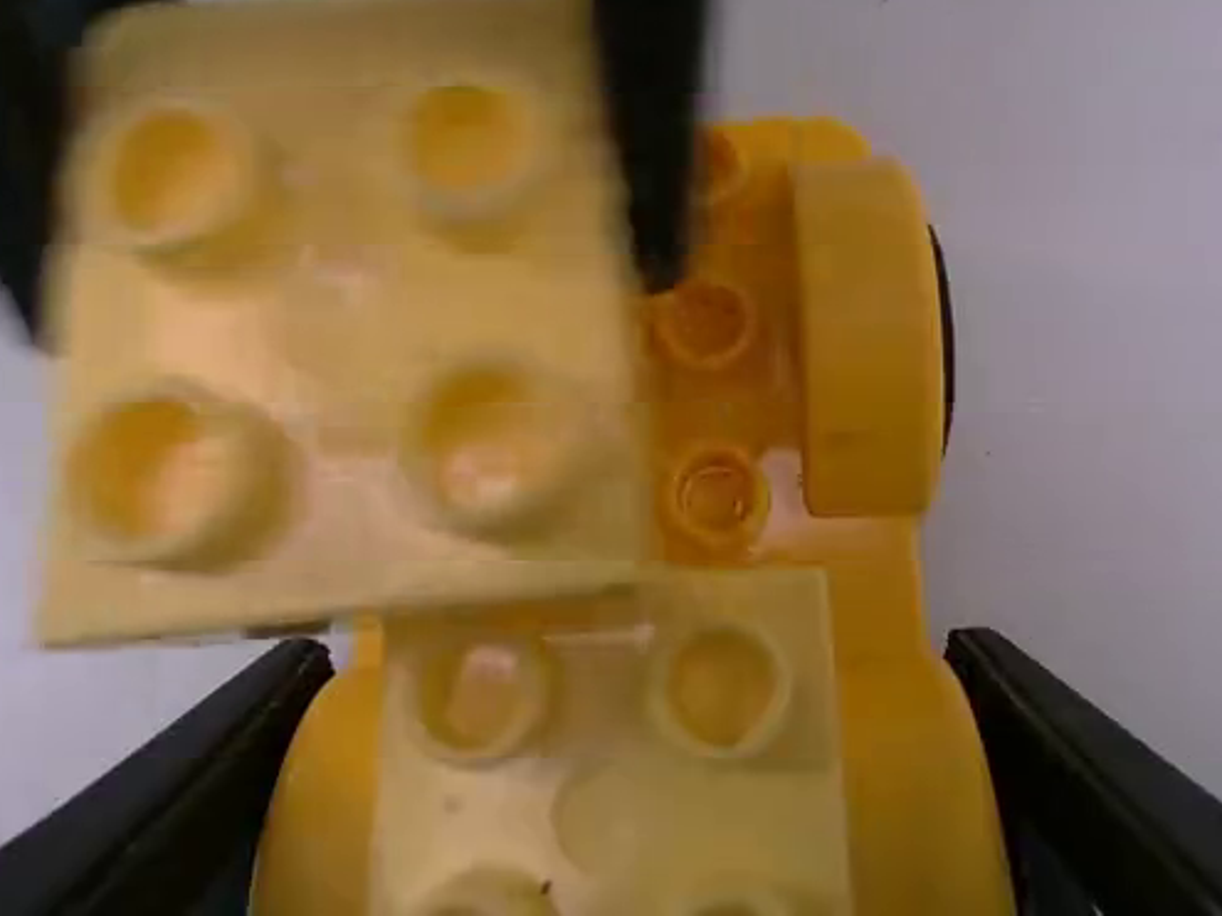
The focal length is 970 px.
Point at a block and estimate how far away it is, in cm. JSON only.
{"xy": [341, 280], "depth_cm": 5.4}
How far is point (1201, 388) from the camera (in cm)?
11.1
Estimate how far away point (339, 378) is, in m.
0.052
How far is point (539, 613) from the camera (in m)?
0.065
